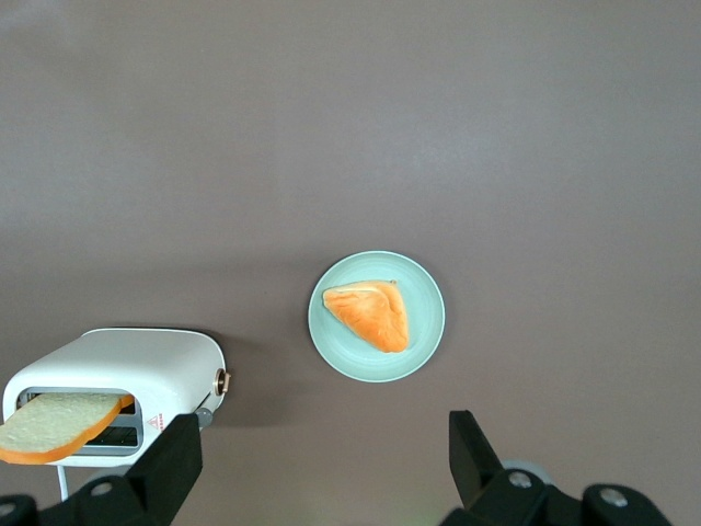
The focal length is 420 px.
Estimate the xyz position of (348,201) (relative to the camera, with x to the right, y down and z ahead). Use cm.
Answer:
(-0.9, -9.2, 62.0)

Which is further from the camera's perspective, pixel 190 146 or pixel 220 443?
pixel 220 443

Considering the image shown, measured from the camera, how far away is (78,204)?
2.051 ft

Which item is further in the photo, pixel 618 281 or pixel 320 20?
pixel 618 281

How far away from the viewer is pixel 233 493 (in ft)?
2.285

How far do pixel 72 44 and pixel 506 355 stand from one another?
2.567 ft

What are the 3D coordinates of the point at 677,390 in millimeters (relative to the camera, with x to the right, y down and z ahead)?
(510, 200, 661)

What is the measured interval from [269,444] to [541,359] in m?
0.453

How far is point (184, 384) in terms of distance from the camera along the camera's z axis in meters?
0.520

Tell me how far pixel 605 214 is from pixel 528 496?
63.9 centimetres

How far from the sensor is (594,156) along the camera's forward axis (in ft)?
1.992

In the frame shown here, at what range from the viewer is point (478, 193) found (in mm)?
617

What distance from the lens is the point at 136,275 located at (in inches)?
25.23

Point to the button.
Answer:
(205,415)

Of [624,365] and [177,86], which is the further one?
[624,365]

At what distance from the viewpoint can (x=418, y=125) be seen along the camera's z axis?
0.603 m

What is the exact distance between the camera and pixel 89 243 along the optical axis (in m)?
0.634

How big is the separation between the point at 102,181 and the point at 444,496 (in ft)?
2.399
